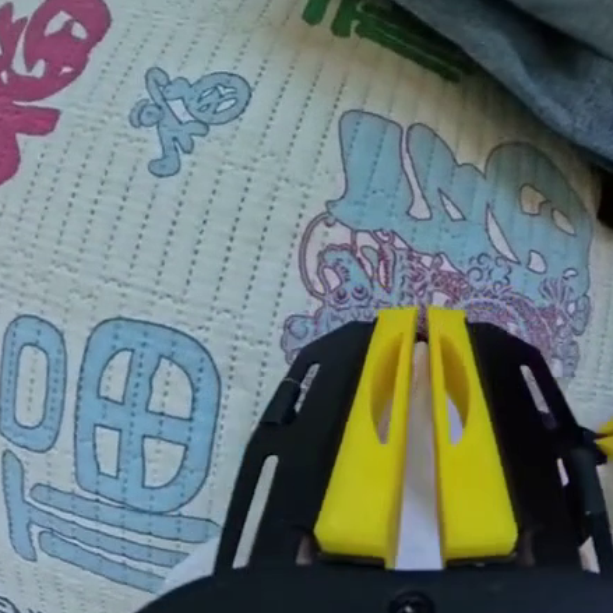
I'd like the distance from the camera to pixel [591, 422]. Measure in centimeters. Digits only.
16.6
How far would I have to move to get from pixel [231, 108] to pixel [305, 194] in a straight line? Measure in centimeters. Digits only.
5.0
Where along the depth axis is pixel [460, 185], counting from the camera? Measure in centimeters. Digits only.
16.2
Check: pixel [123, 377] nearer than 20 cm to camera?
Yes
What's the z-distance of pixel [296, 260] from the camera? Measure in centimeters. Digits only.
15.5
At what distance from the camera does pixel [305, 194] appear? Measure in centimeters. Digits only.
15.6
